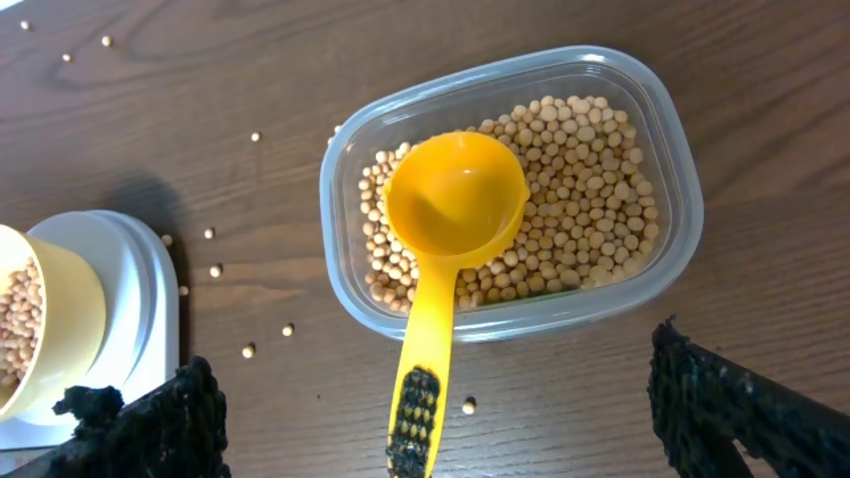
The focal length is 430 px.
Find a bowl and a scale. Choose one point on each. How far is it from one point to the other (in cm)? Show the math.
Bowl: pixel (69, 336), depth ≈ 24.2 cm
Scale: pixel (108, 237), depth ≈ 28.7 cm
Gap in the image plane ≈ 5.8 cm
Depth gap = 28.7 − 24.2 = 4.5 cm
Total distance = √(gap in the image plane² + depth gap²) = √(5.8² + 4.5²) = 7.3 cm
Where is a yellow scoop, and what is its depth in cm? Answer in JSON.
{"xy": [456, 190], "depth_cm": 21.4}
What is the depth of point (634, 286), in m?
0.166
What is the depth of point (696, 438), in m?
0.081
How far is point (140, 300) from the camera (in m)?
0.274
